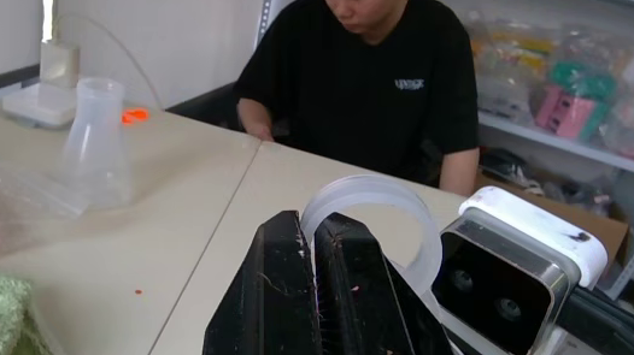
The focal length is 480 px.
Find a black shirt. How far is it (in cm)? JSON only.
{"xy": [401, 102], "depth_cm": 105.1}
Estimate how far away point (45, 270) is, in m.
0.416
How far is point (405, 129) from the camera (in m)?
1.089
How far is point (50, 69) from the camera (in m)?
0.719
